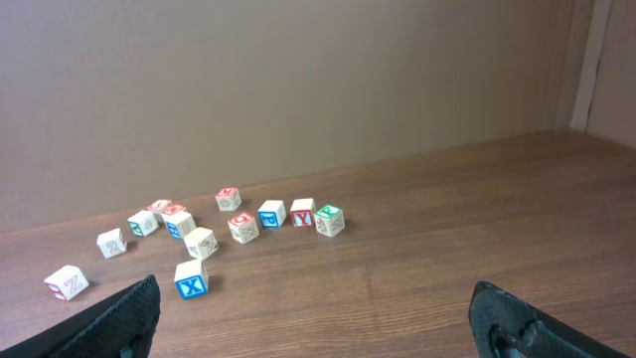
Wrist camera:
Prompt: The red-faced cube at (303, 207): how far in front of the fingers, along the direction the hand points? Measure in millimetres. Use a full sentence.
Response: The red-faced cube at (303, 207) lies ahead of the gripper tips, along the gripper axis, by 332 millimeters.

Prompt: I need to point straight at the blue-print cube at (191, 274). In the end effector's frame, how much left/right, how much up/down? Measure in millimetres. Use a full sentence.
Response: In the gripper's own frame, pointing the fingers straight at the blue-print cube at (191, 274) calls for a shift of 142 millimeters left and 181 millimeters down.

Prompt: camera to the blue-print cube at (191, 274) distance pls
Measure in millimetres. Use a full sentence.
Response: The distance from the camera to the blue-print cube at (191, 274) is 366 millimeters.

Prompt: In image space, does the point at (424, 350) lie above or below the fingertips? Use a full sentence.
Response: In the photo, the point at (424, 350) is below the fingertips.

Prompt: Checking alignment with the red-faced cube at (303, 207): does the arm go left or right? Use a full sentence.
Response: Measured against the claw, the red-faced cube at (303, 207) lies left.

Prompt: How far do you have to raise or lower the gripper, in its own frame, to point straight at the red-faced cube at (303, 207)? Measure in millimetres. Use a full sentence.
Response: The TCP, moving up or down in the tool frame to center on the red-faced cube at (303, 207), needs to go 159 millimeters down.

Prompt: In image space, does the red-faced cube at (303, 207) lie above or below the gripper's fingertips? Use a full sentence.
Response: The red-faced cube at (303, 207) appears above the gripper's fingertips in the camera image.

